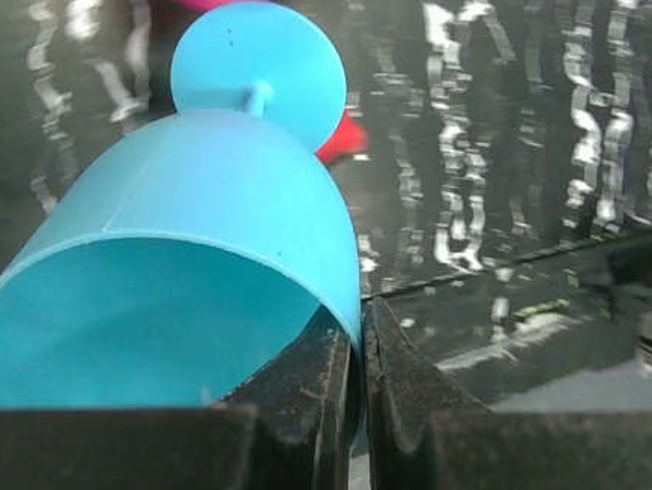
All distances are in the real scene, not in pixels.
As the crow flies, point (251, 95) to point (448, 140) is 203 millimetres.
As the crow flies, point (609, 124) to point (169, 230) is 477 millimetres.
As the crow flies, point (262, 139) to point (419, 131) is 285 millimetres.
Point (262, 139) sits 134 millimetres from the camera.
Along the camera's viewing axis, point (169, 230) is 99 millimetres out.
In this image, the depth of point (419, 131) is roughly 402 millimetres.
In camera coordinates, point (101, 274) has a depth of 152 millimetres.
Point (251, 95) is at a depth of 250 millimetres.
